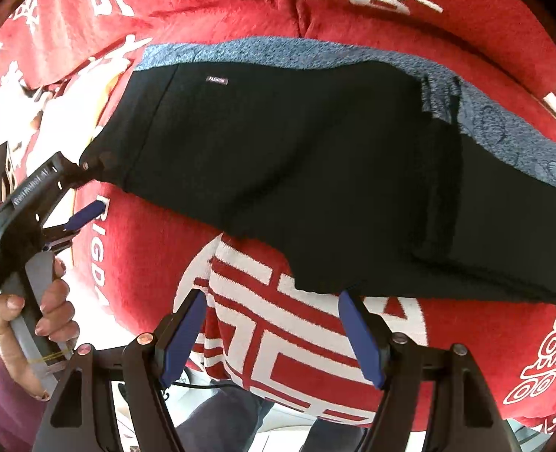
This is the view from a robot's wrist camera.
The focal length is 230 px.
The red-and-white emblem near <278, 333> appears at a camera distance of 18.5 centimetres.
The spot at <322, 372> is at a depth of 17.0 centimetres.
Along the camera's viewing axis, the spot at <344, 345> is 16.1 centimetres out.
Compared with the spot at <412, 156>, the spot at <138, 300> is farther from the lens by 8.8 centimetres.
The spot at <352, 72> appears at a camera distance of 15.4 centimetres.
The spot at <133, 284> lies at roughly 22.9 centimetres from the camera.
